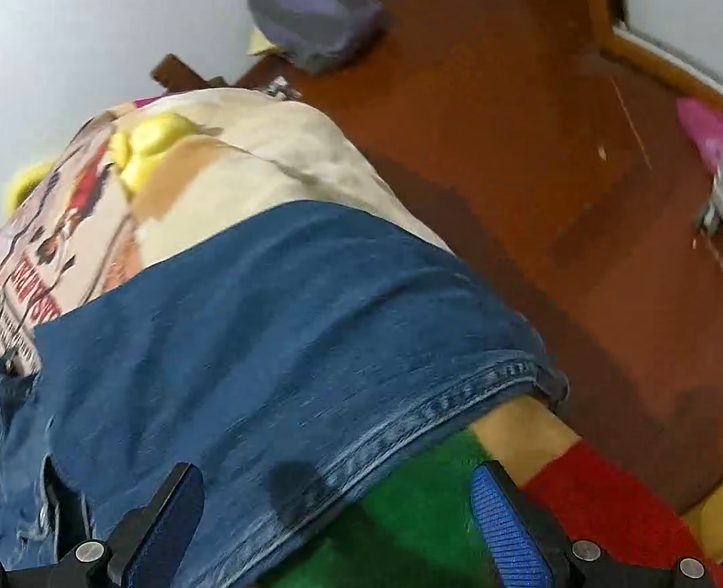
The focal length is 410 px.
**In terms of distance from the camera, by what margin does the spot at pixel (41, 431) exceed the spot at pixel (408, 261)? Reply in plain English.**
6.8 centimeters more distance.

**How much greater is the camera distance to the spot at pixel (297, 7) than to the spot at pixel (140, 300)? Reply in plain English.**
My estimate is 85.4 centimeters.

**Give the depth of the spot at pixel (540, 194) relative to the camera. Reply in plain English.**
73.3 centimeters from the camera.

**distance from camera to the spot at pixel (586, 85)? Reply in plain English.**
About 76.7 centimeters.

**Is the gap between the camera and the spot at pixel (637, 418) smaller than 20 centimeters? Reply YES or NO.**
NO.

